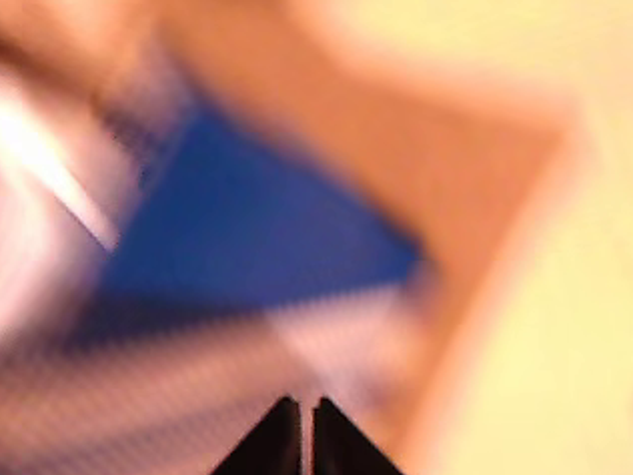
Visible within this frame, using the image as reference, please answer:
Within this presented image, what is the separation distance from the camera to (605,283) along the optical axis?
23.6cm

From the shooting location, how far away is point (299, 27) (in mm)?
327

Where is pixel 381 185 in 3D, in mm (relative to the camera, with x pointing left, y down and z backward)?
(-20, -16, -284)

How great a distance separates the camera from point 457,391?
247 millimetres

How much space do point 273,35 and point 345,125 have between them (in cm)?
5.5

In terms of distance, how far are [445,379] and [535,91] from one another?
8.7cm

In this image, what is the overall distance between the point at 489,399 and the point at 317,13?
0.154 meters

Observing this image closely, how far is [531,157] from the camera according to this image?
10.18 inches

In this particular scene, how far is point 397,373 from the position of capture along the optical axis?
258mm

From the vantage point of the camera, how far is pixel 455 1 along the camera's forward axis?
0.291 m

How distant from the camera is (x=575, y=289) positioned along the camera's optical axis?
0.239m

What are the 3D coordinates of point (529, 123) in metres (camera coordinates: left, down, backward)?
(-0.061, -0.033, -0.263)

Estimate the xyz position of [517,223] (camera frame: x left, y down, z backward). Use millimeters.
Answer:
(-56, -4, -254)

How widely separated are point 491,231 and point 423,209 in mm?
24

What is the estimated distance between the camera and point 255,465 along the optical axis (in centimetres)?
10.7

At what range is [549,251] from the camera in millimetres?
246
